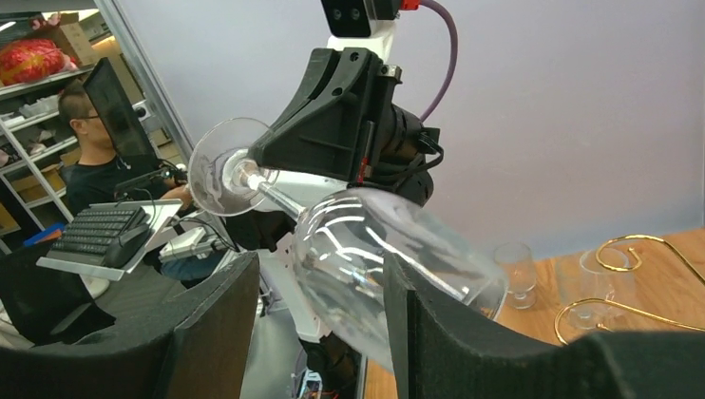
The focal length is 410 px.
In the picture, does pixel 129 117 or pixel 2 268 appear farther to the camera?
pixel 2 268

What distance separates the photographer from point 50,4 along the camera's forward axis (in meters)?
4.033

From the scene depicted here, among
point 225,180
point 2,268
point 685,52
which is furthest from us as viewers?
point 2,268

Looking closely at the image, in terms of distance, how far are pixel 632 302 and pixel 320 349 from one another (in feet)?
1.769

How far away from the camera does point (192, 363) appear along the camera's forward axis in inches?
3.05

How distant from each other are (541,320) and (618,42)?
51.2 cm

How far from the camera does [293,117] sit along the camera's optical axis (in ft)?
0.952

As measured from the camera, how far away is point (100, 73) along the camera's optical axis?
2.462ft

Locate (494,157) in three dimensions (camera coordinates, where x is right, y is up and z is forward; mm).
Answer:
(293, 87, 857)

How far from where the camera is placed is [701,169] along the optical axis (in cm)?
81.9

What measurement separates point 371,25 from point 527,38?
0.540 metres

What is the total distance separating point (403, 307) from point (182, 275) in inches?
66.95

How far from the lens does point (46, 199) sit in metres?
3.789

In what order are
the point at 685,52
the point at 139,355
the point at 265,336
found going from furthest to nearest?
1. the point at 265,336
2. the point at 685,52
3. the point at 139,355

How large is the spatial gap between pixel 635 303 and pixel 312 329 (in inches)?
21.71

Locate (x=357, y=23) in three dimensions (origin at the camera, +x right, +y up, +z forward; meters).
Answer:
(0.004, 0.141, 0.328)

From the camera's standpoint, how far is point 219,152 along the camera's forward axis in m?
0.251

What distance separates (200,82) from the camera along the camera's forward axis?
0.852 meters

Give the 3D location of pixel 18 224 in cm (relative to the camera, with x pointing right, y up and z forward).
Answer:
(-321.2, -24.1, 376.0)

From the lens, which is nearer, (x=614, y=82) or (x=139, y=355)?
(x=139, y=355)

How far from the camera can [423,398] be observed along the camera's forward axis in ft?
0.267

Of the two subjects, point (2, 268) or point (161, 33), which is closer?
point (161, 33)

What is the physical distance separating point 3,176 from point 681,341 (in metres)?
4.810
